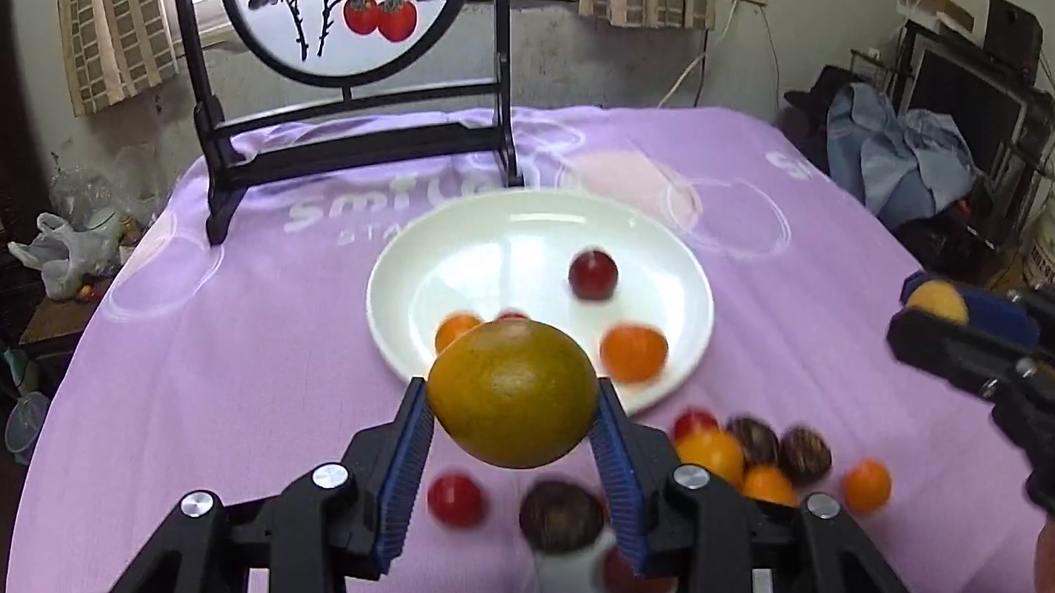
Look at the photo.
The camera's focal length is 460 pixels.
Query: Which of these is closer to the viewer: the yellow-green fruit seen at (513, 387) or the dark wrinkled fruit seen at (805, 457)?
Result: The yellow-green fruit
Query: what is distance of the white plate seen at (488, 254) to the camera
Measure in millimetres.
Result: Roughly 395 mm
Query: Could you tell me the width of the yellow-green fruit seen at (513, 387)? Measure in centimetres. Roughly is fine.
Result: Roughly 4 cm
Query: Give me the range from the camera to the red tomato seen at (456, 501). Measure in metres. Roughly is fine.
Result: Roughly 0.22 m
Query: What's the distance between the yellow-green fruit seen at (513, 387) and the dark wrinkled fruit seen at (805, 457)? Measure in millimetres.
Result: Roughly 239 mm
